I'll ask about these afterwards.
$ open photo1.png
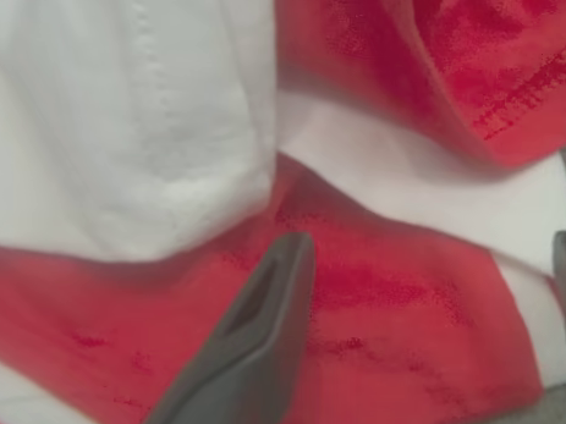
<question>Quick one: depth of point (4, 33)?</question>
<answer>Roughly 12.5 cm from the viewpoint.</answer>
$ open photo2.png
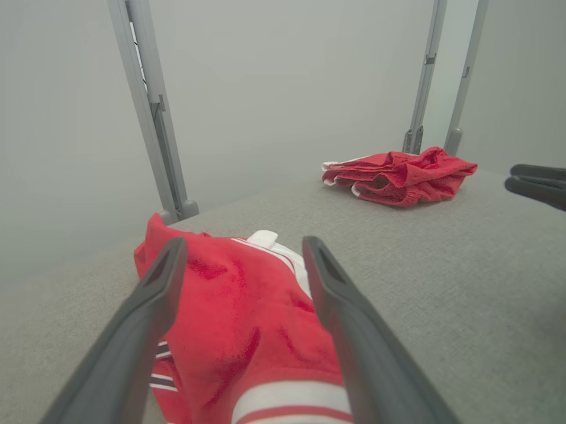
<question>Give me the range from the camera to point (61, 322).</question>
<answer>Around 23.8 cm.</answer>
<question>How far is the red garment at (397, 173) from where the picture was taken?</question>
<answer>38.4 cm, roughly.</answer>
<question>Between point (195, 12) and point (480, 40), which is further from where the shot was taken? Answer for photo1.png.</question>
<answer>Point (480, 40) is the more distant one.</answer>
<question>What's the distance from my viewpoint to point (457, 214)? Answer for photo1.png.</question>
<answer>11.8 cm, roughly.</answer>
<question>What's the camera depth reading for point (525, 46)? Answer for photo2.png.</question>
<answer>84.7 cm.</answer>
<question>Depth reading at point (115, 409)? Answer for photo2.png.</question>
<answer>Maybe 4.9 cm.</answer>
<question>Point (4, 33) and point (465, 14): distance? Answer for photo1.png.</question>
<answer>9.0 cm or so.</answer>
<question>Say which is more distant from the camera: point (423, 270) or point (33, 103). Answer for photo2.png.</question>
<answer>I think point (33, 103).</answer>
